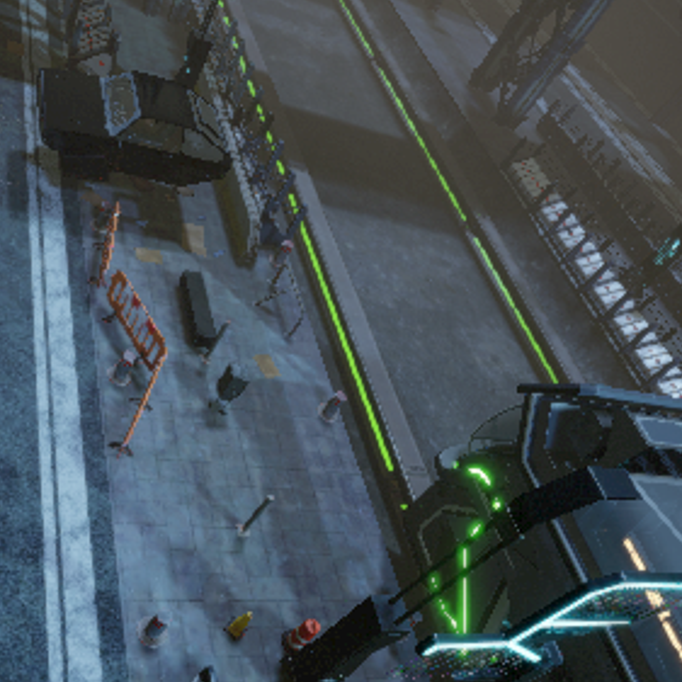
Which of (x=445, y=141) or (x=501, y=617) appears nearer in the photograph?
(x=501, y=617)

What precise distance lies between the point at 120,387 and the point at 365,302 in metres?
8.96

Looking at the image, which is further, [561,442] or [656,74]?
[656,74]

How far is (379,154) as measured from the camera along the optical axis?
2719 cm

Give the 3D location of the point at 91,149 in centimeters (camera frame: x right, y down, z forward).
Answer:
(-494, -374, 1475)

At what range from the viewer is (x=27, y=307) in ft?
43.7

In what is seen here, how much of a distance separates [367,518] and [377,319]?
24.3ft

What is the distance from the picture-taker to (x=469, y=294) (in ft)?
77.7

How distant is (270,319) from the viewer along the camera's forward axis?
16.6 metres

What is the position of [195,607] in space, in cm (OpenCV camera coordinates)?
(-219, 397, 1112)

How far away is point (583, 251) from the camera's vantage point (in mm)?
25379

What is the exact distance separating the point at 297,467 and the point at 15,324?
18.6 ft

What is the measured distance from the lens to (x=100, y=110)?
50.0 ft

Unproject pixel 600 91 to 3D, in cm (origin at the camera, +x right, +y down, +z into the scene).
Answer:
(1183, -1177, 4062)

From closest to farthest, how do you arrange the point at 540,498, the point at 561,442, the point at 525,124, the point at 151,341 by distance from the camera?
1. the point at 540,498
2. the point at 561,442
3. the point at 151,341
4. the point at 525,124

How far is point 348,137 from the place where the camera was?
26926 mm

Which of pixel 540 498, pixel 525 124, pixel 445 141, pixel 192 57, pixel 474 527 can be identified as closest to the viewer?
pixel 540 498

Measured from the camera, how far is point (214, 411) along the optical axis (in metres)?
13.9

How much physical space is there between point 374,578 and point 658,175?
2786 centimetres

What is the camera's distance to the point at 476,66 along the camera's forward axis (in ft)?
113

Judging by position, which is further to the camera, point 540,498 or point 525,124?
point 525,124

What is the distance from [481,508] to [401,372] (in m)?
7.44

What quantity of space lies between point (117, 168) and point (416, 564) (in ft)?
31.4
